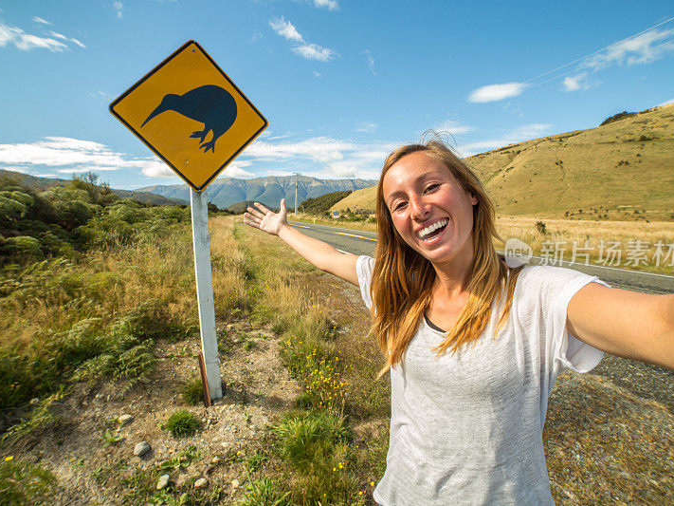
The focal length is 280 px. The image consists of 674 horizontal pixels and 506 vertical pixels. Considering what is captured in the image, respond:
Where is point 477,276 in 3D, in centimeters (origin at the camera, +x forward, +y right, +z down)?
(122, 60, 10)

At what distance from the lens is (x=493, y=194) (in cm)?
5541

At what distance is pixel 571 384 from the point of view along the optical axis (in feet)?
9.94

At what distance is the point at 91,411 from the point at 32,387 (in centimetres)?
63

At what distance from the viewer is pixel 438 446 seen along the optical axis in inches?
45.4

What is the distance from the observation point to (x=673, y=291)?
6.41m

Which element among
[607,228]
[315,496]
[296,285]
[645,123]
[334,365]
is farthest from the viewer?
[645,123]

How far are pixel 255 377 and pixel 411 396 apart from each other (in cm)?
228

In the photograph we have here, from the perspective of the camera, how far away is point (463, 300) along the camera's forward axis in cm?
128

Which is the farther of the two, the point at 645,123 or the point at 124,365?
the point at 645,123

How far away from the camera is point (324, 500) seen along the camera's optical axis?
180 centimetres

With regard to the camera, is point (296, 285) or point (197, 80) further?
point (296, 285)

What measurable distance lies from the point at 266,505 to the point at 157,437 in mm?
1105

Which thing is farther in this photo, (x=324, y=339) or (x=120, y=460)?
(x=324, y=339)

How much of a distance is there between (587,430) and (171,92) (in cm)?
434

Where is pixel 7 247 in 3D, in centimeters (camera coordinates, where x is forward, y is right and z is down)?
(476, -559, -9)

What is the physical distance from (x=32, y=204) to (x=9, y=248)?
2.53 m

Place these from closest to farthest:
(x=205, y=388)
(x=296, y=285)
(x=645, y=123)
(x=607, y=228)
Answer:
(x=205, y=388)
(x=296, y=285)
(x=607, y=228)
(x=645, y=123)

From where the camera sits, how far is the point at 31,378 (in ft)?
8.26

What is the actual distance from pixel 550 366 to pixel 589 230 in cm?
2384

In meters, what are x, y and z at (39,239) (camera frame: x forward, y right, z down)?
(5.65, -5.97, -0.26)

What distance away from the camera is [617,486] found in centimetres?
195

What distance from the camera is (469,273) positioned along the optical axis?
130 centimetres
